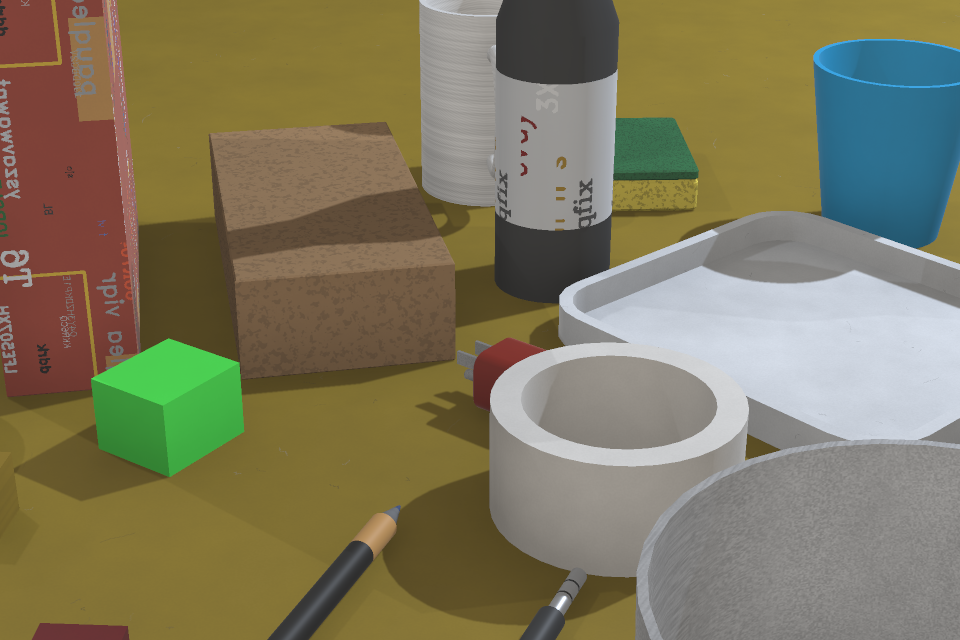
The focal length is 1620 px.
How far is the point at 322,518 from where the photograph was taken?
2.099ft

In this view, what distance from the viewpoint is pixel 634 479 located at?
585 millimetres

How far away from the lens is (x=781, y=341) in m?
0.78

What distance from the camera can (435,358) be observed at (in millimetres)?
760

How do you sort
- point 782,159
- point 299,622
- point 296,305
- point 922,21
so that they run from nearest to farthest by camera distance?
point 299,622 < point 296,305 < point 782,159 < point 922,21

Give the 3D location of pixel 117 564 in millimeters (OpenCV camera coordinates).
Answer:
(-137, 92, 611)

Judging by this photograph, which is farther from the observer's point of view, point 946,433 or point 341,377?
point 341,377

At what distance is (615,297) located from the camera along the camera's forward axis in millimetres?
816

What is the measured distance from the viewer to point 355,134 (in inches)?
35.49

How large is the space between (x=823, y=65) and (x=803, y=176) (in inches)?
4.28

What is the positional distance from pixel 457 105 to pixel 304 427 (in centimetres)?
27.8

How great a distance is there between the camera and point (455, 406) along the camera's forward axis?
723 mm

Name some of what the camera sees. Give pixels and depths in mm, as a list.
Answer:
- box [329,252]: 752 mm
- plug [556,609]: 568 mm

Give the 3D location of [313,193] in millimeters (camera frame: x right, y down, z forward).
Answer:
(-84, -64, 820)

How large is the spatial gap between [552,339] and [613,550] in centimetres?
20.0

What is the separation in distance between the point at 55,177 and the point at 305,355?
0.454 ft

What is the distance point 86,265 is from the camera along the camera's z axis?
709mm
